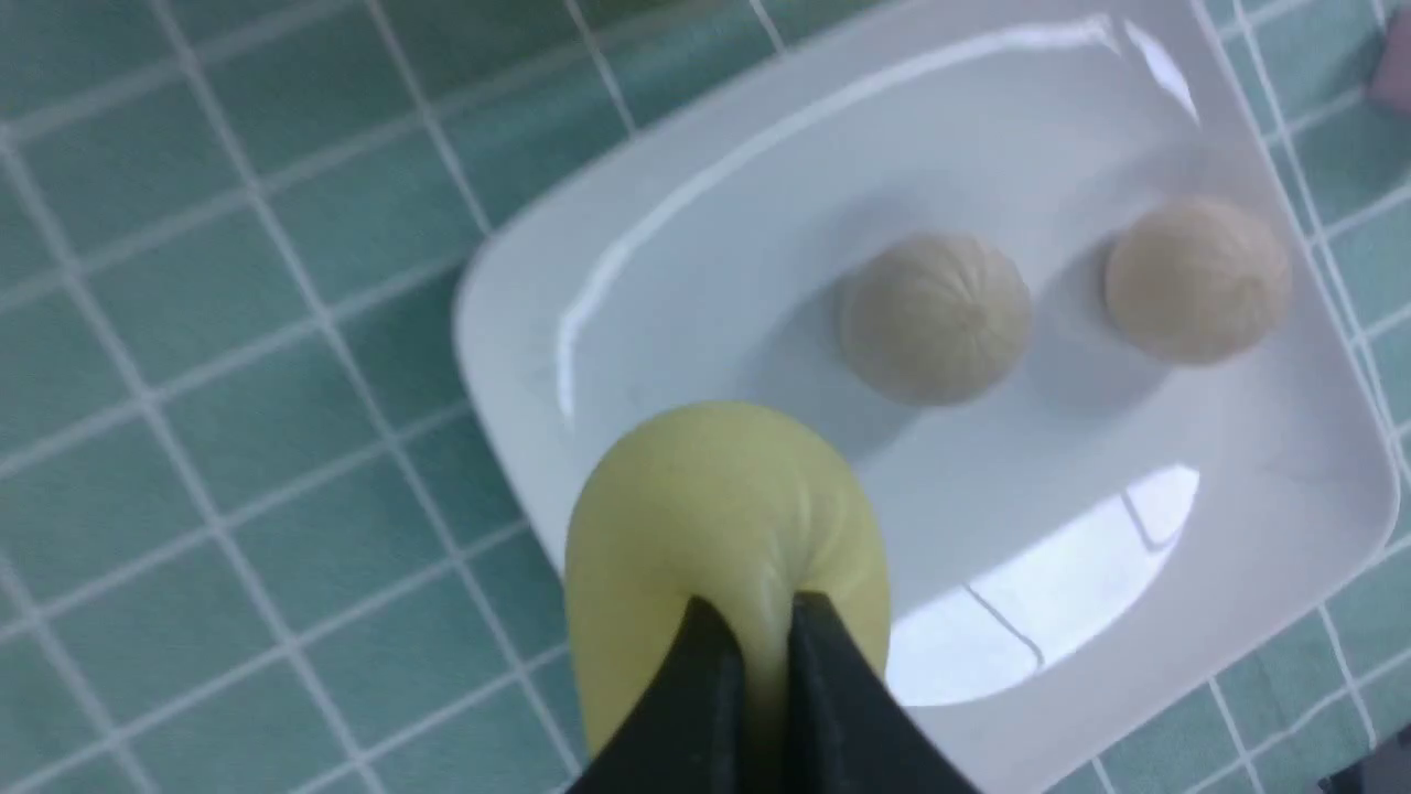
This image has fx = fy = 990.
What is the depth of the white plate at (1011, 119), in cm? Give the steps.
Real size ≈ 23.0 cm
Edge pixels: (767, 66), (1102, 748)
Apparent size = √((1102 - 767)² + (748 - 66)²) = 760 px
Distance from the camera = focal length · real size / apparent size = 990 · 23.0 / 760 = 30.0 cm
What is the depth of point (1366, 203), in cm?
32.9
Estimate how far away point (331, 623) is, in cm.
27.2
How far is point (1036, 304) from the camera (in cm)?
30.4
